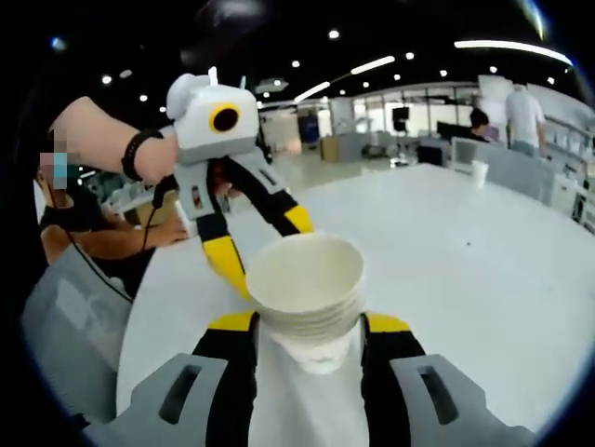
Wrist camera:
The surface at (309, 158) has a depth from the camera of 548.6cm.
The distance of the surface at (309, 158) from the surface at (431, 298) is about 567.7cm.
From the camera's viewpoint, the closer of the surface at (456, 320) and the surface at (358, 209) is the surface at (456, 320).
Relative to the camera, the surface at (286, 138) sits at a depth of 540.6cm.
The range from the camera to the surface at (413, 159) is 412.1cm.
